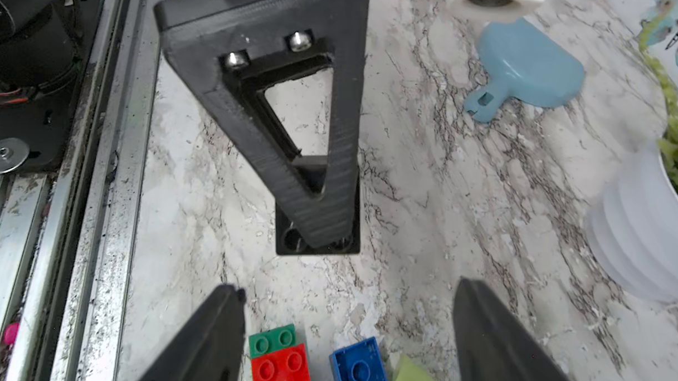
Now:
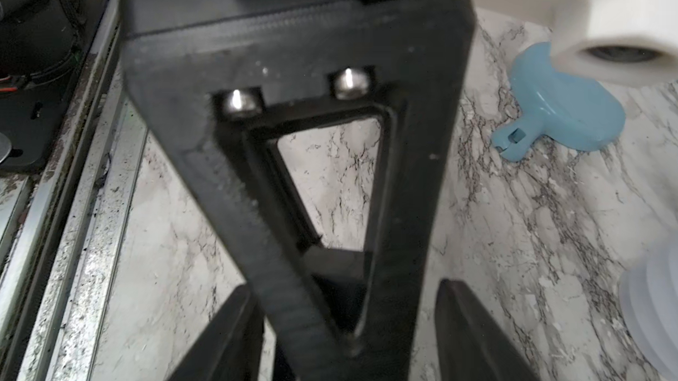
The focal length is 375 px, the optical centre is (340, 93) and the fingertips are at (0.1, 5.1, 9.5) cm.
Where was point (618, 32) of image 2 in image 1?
out of view
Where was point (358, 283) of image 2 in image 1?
[323, 167]
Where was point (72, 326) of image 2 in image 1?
[100, 299]
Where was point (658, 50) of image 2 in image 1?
out of view
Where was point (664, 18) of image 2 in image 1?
out of view
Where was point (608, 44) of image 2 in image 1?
out of view
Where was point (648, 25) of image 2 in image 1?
out of view
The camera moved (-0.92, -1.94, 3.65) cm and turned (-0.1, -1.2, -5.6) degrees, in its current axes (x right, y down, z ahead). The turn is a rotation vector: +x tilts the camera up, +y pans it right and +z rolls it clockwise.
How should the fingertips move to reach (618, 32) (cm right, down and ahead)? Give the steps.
Match in image 1: out of view, so can't triangulate
Depth ≈ 8.2 cm
Right of the camera = (x − centre x) × depth / focal length = (618 − 340) × 8.2 / 375 = 6.1 cm
Down from the camera = (y − centre y) × depth / focal length = (32 − 93) × 8.2 / 375 = -1.3 cm
Offset = (right, down, depth) − fingertips = (6.1, -1.3, 8.2) − (0.1, 5.1, 9.5) = (6.0, -6.4, -1.3) cm
Between the fingers? no
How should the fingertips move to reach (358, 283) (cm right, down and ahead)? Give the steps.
Match in image 1: (323, 167)
Lens distortion: small
Corrected for the turn = (323, 167) rotated by (0.1, 1.2, 5.6) degrees = (324, 165)
Shift in y = 165 − 283 = -118 px
Pixels from centre = 165 − 93 = 72 px
Depth = (focal length × move down − pixels from centre × move ahead) / shift = (375 × (-1.94) − 72 × 3.65) / (-118) = (-727.5 − 262.8) / (-118) = -990.3 / (-118) = 8.4 cm
Right of the camera ≈ 0.4 cm
Down from the camera ≈ 4.0 cm
Offset = (right, down, depth) − fingertips = (0.4, 4.0, 8.4) − (0.1, 5.1, 9.5) = (0.3, -1.1, -1.1) cm
Between the fingers? maybe
